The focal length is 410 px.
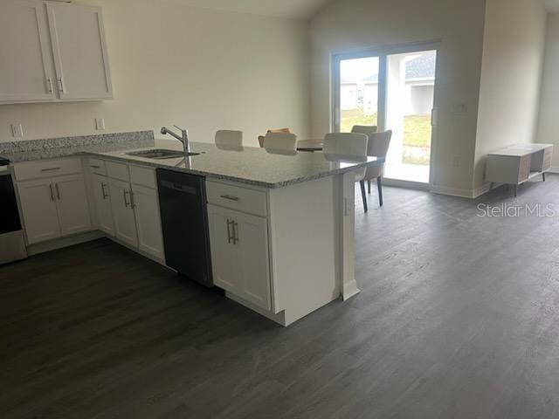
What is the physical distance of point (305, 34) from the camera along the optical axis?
263 inches

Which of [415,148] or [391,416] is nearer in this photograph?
[391,416]

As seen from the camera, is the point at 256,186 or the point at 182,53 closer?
the point at 256,186

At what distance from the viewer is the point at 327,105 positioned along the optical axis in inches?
268

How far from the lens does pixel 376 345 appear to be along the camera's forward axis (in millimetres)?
2289

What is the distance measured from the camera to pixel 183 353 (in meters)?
2.29

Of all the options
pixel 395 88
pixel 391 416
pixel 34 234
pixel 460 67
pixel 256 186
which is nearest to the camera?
pixel 391 416

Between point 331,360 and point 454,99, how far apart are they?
4.26m

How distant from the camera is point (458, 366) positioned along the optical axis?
2082 mm

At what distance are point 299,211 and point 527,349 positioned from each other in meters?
1.42

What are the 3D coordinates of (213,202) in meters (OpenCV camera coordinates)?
(-0.41, -0.05, 2.61)

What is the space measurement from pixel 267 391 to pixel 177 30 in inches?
176

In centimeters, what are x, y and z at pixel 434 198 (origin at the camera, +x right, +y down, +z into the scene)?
(201, -14, 538)

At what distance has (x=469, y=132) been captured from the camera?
522 centimetres

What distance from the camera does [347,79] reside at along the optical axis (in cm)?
657

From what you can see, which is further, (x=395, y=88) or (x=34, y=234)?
(x=395, y=88)

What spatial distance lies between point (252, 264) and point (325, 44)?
5.14 metres

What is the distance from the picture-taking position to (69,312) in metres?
2.79

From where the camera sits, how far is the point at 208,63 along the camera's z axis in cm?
543

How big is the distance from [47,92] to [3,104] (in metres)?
0.39

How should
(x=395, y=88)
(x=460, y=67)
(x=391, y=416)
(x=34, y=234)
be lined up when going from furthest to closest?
(x=395, y=88) → (x=460, y=67) → (x=34, y=234) → (x=391, y=416)

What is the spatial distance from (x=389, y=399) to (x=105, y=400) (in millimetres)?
1322

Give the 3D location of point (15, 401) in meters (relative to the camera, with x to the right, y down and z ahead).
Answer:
(-1.26, 0.91, 1.97)
